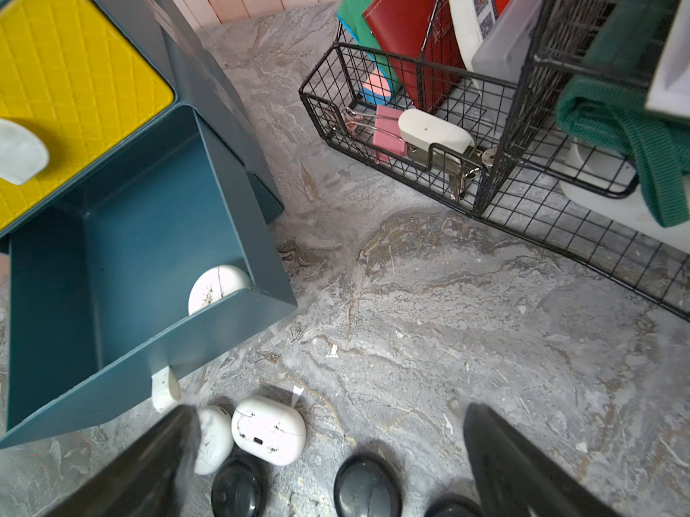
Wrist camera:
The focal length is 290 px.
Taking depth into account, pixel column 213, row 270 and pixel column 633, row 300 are 30 cm apart.
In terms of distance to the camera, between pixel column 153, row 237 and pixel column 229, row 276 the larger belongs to pixel column 153, row 237.
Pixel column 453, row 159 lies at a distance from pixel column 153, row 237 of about 28 cm.
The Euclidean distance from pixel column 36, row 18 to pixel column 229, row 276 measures 15 cm.
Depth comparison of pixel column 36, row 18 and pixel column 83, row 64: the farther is pixel column 83, row 64.
